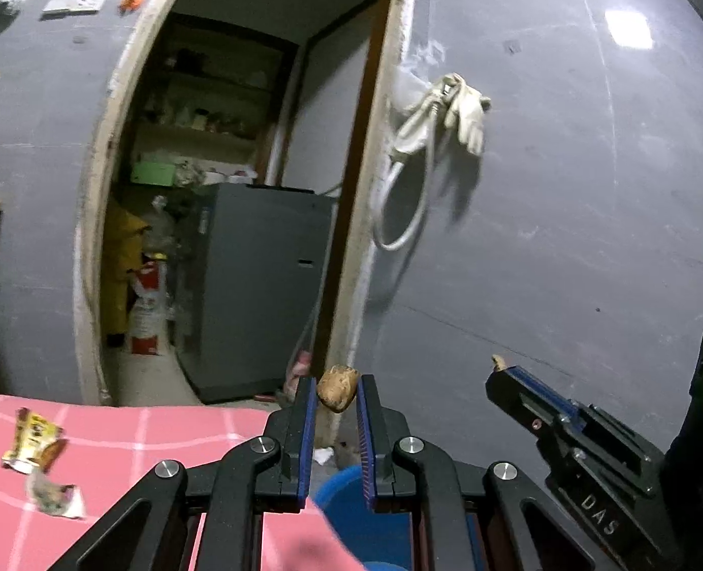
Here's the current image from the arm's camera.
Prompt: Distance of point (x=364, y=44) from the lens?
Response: Estimated at 46.7in.

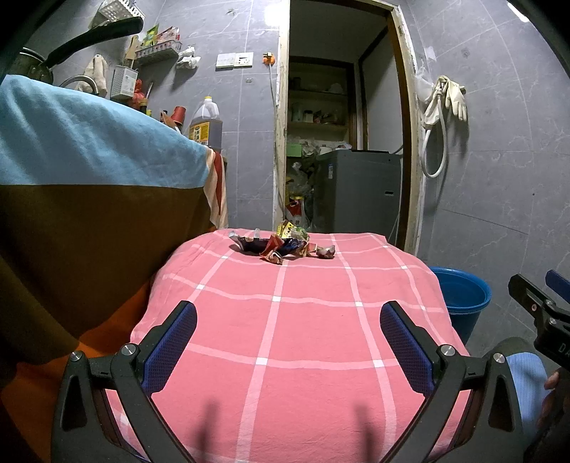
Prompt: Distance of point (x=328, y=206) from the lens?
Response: Estimated at 56.5in.

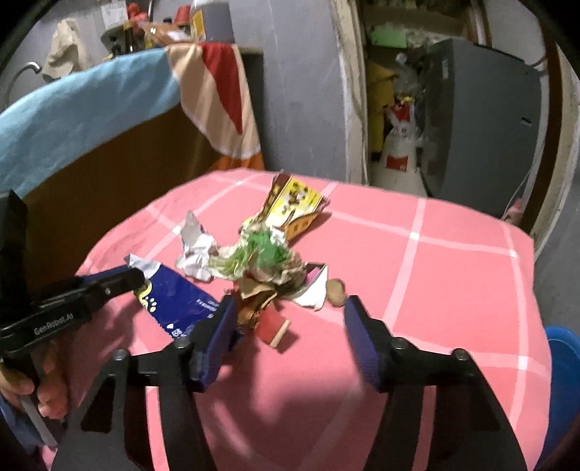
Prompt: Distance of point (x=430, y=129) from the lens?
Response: Estimated at 36.2in.

